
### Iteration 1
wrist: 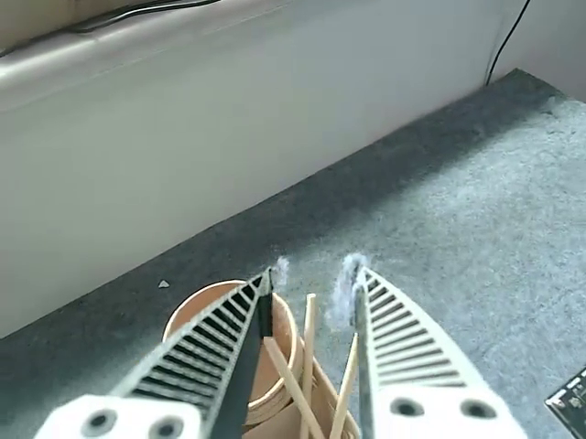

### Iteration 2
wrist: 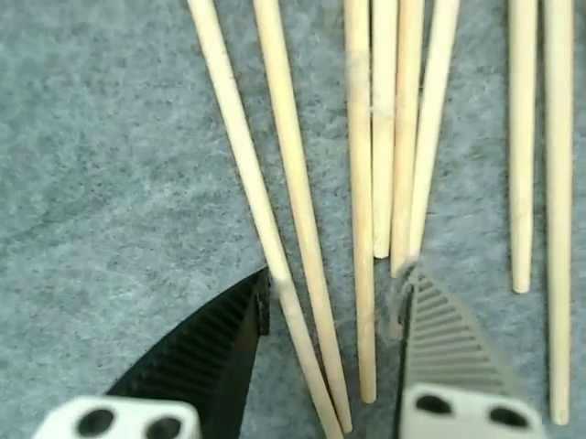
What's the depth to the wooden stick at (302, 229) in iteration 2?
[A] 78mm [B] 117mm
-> [B]

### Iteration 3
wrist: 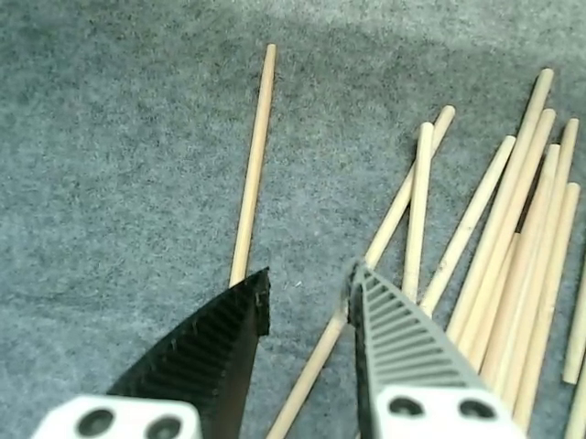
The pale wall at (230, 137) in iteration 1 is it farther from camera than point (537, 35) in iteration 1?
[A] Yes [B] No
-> [B]
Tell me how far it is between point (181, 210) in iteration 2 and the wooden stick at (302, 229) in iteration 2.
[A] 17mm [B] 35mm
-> [B]
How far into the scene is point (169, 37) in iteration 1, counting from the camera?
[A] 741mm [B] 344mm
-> [B]
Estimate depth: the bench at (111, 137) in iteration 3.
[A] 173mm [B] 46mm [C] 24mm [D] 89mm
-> [A]
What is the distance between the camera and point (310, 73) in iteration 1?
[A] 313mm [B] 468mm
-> [B]
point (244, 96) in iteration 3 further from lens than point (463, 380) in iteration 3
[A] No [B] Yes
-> [B]
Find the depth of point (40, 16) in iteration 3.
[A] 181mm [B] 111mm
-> [A]
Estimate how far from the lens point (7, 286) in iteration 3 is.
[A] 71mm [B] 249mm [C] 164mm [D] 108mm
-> [C]
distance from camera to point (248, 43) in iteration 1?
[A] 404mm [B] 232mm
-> [A]
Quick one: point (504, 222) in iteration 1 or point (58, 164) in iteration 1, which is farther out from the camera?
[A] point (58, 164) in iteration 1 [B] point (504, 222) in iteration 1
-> [B]
